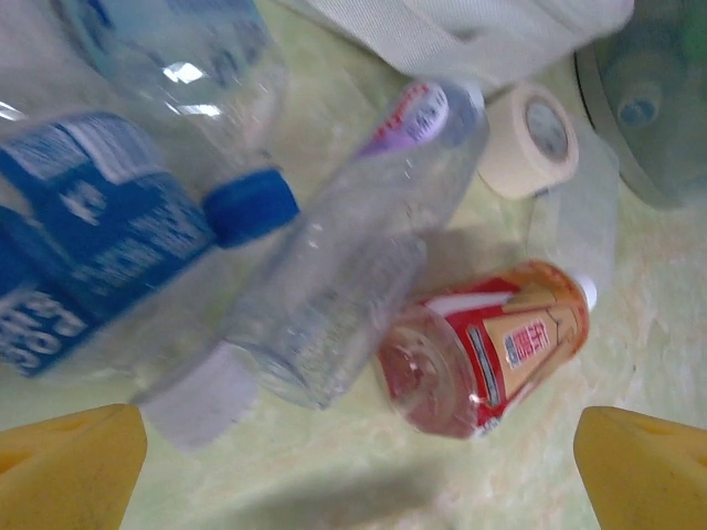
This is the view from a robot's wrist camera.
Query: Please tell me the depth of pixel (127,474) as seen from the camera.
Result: 9 centimeters
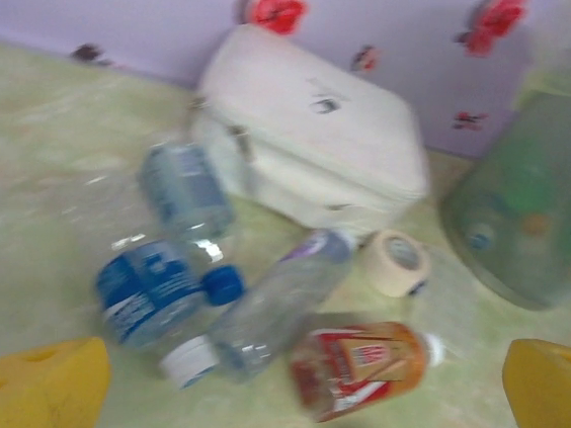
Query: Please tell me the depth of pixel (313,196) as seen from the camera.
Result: 39 centimeters
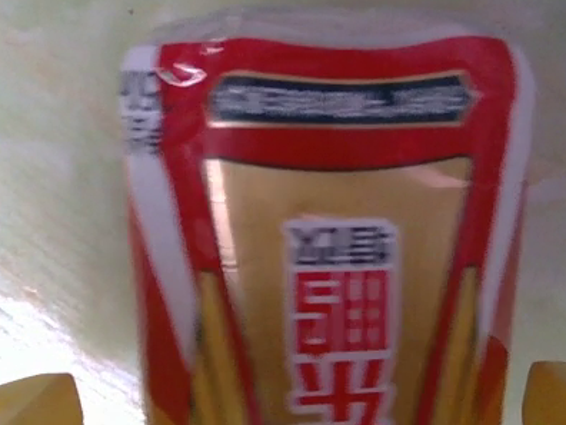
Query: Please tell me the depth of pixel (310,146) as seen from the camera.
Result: 6 centimeters
